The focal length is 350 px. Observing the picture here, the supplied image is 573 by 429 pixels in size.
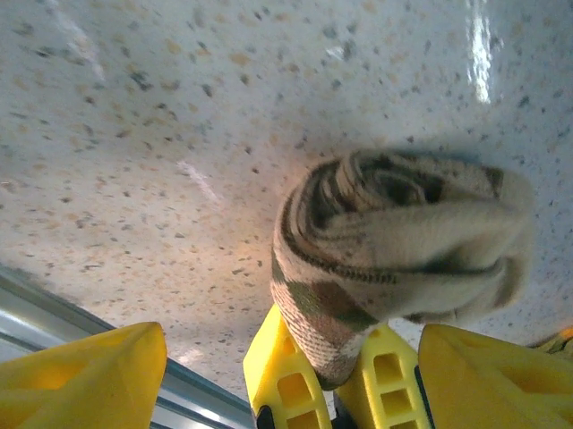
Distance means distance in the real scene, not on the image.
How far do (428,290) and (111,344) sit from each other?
84mm

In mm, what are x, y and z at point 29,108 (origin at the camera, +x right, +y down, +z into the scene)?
(-69, -29, 93)

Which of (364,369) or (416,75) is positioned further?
(364,369)

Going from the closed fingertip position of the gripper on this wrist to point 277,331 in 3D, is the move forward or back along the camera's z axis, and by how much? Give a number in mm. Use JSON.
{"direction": "forward", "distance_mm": 35}

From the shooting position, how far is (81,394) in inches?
2.33

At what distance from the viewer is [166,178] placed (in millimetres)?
115

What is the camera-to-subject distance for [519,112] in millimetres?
120

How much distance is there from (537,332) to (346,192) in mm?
235

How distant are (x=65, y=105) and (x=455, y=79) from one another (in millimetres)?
114

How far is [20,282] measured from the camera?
0.14m

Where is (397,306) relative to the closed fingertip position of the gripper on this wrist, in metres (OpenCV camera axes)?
(0.030, -0.008, 0.006)

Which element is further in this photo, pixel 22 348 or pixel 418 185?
pixel 22 348

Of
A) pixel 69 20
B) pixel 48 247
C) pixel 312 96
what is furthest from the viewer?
pixel 48 247

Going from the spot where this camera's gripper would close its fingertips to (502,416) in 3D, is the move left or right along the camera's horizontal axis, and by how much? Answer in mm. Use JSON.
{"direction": "right", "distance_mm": 35}

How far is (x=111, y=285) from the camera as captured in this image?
0.14 metres

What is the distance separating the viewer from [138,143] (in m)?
0.10

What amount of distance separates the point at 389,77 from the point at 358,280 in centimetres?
6.1

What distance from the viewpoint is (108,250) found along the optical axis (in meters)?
0.13

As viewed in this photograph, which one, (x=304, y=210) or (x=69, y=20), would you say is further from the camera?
(x=304, y=210)

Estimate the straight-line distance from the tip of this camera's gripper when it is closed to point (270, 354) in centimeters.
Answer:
3.6

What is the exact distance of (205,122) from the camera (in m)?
0.10

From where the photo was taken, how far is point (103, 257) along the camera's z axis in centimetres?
13.3

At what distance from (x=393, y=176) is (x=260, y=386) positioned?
85 mm

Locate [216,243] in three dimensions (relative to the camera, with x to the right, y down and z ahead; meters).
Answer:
(-0.028, 0.012, 0.138)

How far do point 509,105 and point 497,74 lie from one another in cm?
1.5

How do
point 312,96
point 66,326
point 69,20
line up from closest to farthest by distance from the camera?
point 69,20
point 312,96
point 66,326

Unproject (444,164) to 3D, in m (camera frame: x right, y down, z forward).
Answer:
(0.054, -0.017, 0.119)
